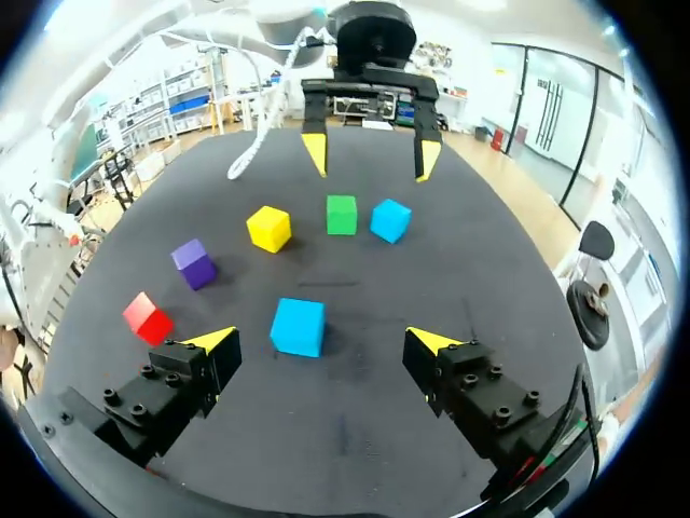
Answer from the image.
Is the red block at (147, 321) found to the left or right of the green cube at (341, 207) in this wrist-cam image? Left
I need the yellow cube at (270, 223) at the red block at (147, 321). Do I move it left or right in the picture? Left
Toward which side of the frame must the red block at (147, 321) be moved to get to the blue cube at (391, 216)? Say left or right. Right
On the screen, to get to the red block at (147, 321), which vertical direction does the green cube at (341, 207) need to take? Down
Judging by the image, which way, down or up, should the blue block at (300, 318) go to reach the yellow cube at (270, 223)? Up
